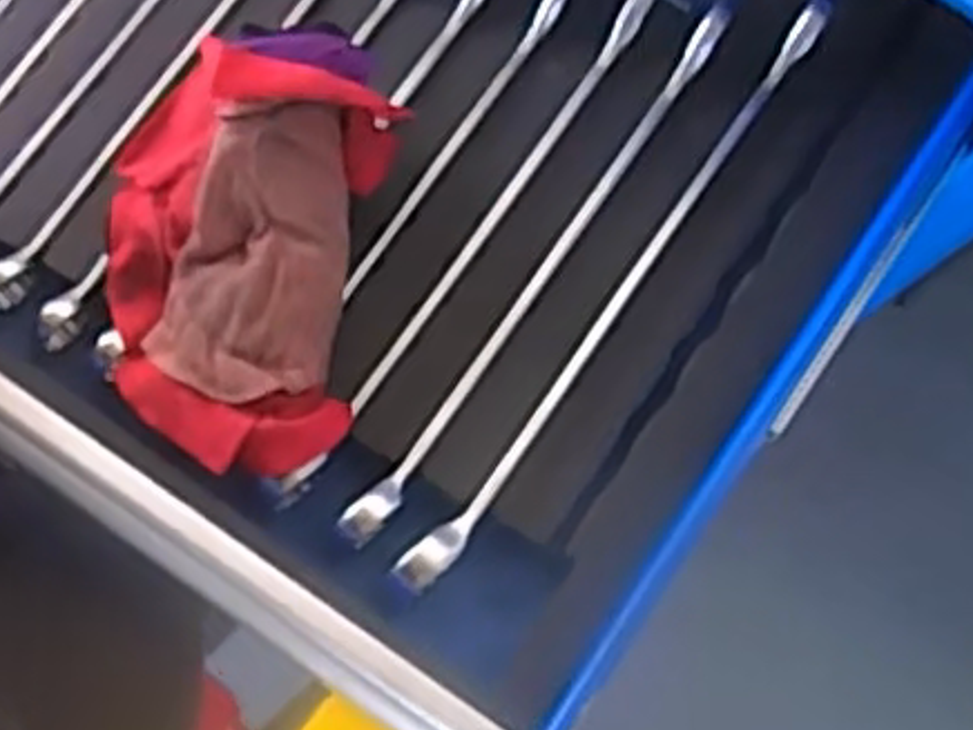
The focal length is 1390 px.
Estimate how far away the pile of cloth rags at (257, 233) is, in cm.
49.9
